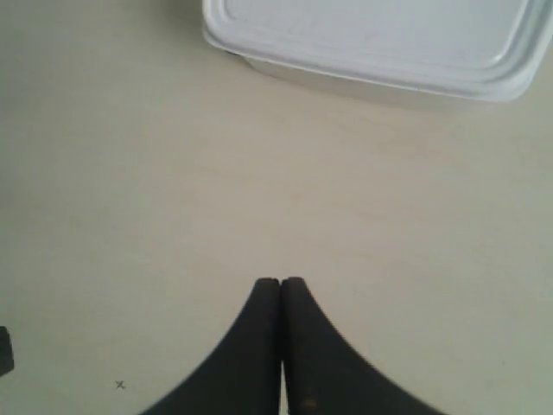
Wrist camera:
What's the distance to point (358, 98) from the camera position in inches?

11.7 in.

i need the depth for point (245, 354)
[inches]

3.1 in.

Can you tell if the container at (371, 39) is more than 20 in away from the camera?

No.

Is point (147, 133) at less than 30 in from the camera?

Yes.

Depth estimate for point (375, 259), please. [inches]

11.3 in.

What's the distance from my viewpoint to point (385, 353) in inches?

11.1 in.

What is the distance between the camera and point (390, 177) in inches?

11.3 in.

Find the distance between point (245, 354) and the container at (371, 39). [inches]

7.9 in.

